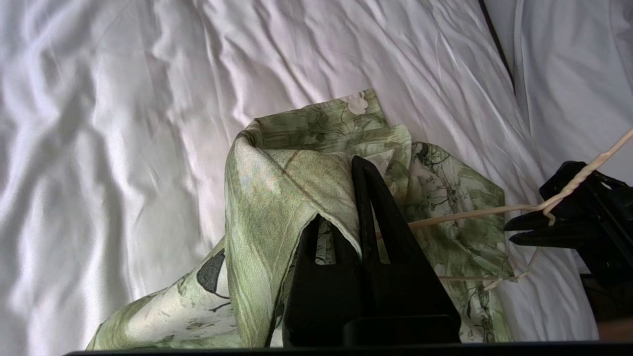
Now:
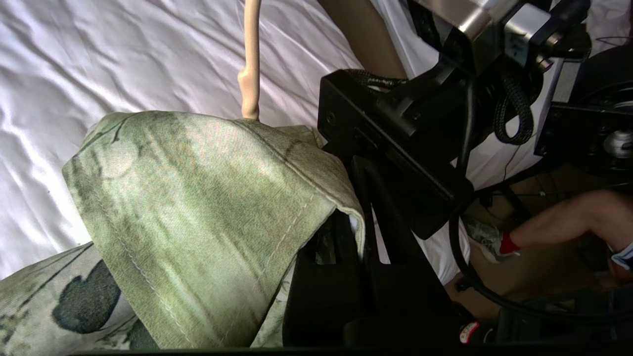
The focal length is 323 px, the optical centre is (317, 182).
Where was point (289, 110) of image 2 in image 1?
[469, 161]
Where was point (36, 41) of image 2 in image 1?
[272, 30]
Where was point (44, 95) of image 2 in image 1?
[271, 89]
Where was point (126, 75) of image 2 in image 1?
[340, 86]
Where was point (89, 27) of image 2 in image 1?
[316, 28]
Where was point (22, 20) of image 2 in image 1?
[267, 8]
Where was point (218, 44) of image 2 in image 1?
[418, 73]
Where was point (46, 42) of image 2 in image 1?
[281, 34]
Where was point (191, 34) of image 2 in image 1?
[396, 56]
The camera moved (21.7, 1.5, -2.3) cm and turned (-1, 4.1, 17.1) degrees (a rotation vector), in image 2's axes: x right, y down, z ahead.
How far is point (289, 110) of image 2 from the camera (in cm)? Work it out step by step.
Same point in image 1: (469, 161)
Lens distortion: small
Corrected for the turn = (469, 161) rotated by (1, -4.1, -17.1) degrees = (429, 117)
Shift in x = 429 - 289 = 140 px
Pixels from centre = 429 - 317 = 112 px
Depth = (focal length * move right - pixels from centre * move ahead) / shift = (323 * 21.7 - 112 * (-2.3)) / 140 = (7009.1 - (-257.6)) / 140 = 7266.7 / 140 = 51.9 cm
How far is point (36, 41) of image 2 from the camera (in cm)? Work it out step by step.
Same point in image 1: (272, 30)
Lens distortion: small
Corrected for the turn = (272, 30) rotated by (1, -4.1, -17.1) degrees = (203, 44)
Shift in x = 203 - 36 = 167 px
Pixels from centre = 203 - 317 = -114 px
Depth = (focal length * move right - pixels from centre * move ahead) / shift = (323 * 21.7 - (-114) * (-2.3)) / 167 = (7009.1 - 262.2) / 167 = 6746.9 / 167 = 40.4 cm
